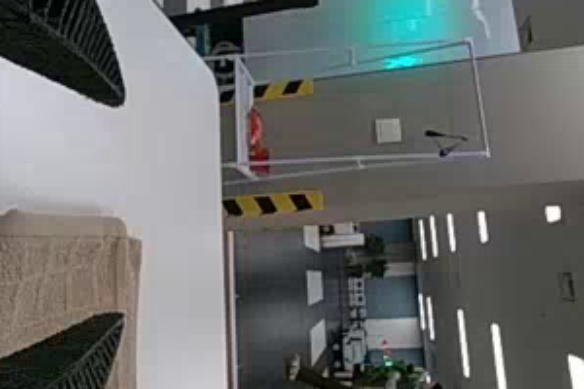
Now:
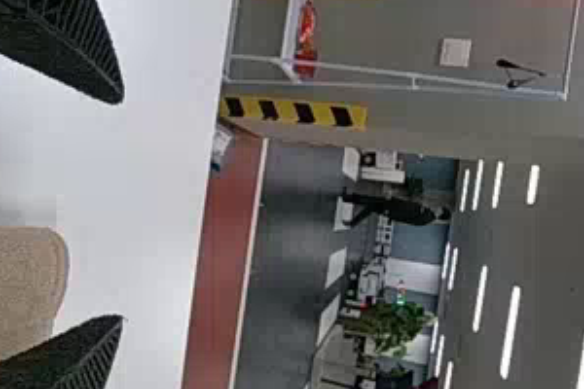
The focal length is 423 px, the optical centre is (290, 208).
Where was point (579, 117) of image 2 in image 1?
[504, 168]
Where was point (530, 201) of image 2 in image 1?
[484, 240]
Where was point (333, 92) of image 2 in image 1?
[289, 181]
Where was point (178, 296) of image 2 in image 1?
out of view
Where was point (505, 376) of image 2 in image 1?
out of view
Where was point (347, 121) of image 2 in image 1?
[306, 205]
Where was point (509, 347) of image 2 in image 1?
[503, 387]
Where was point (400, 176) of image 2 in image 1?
[359, 238]
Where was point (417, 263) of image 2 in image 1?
[395, 319]
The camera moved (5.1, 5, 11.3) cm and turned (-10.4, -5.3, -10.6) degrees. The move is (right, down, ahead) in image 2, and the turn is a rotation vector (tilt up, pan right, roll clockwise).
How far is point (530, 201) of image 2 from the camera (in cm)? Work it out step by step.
Same point in image 1: (484, 240)
Lens distortion: small
Without the rotation = (484, 240) rotated by (10.4, 5.3, 10.6) degrees = (530, 204)
Parallax in y = 204 - 201 = 3 px, too small to triangulate
Estimated depth: about 579.1 cm
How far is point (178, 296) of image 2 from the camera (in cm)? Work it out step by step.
Same point in image 1: out of view, so can't triangulate
Estimated depth: about 49.7 cm
